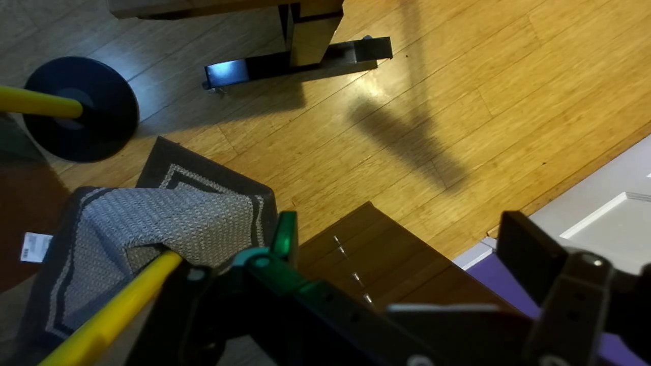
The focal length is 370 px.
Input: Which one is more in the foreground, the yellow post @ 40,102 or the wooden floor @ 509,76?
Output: yellow post
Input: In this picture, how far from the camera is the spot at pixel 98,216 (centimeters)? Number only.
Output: 119.0
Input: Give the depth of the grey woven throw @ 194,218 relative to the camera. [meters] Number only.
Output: 1.214
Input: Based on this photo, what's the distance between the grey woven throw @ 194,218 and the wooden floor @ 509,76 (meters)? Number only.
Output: 1.289
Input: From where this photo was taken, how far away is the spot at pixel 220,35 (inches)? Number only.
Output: 52.2
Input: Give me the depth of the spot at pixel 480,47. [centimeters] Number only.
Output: 143.6
